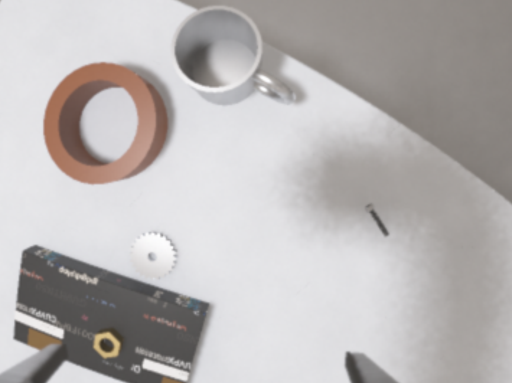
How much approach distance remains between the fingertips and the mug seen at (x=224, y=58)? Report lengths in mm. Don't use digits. two hundred ninety-eight millimetres
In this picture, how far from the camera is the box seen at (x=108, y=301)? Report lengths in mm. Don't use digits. three hundred eighty-three millimetres
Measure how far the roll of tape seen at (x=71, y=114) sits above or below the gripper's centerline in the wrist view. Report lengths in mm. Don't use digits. up eighty-eight millimetres
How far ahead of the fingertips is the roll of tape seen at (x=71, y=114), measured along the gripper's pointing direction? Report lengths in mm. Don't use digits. two hundred seventy-six millimetres
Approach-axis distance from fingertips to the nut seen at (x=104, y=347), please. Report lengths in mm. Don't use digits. two hundred sixty millimetres
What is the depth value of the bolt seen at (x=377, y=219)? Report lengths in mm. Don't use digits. three hundred ninety-three millimetres
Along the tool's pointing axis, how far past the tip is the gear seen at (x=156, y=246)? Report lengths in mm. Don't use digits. two hundred eighty-nine millimetres
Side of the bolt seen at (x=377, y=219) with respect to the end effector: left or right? right
